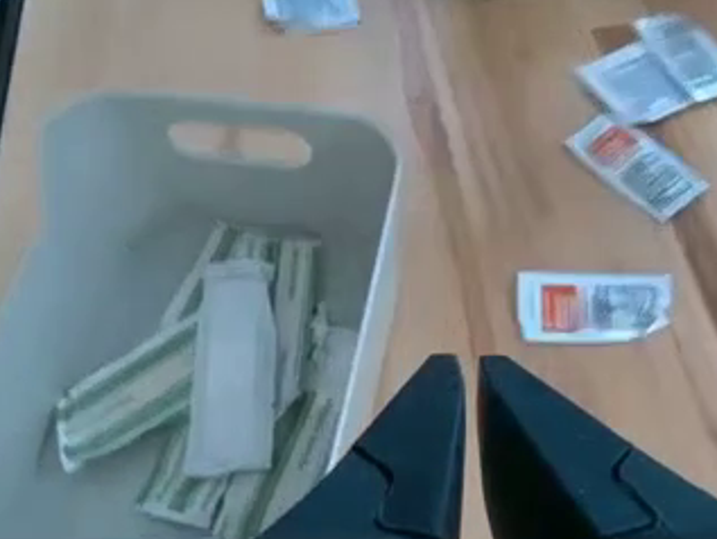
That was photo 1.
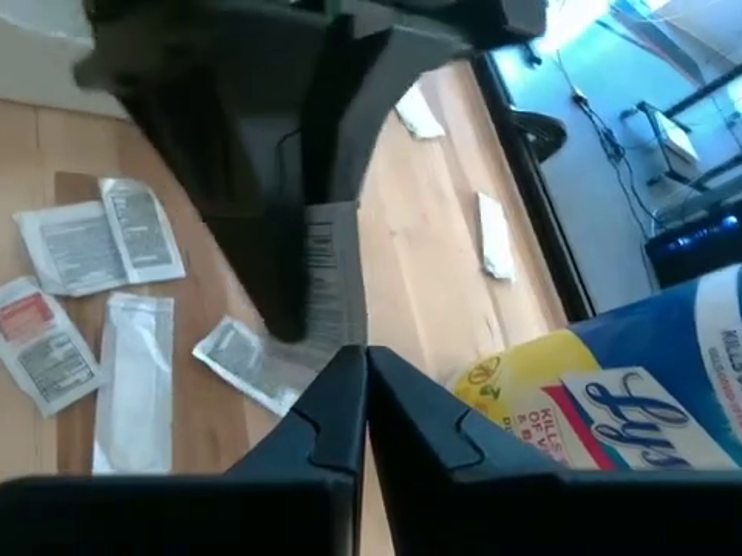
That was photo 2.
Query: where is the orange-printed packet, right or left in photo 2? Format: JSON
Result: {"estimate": "left"}
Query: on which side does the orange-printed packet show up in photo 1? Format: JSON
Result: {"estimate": "right"}
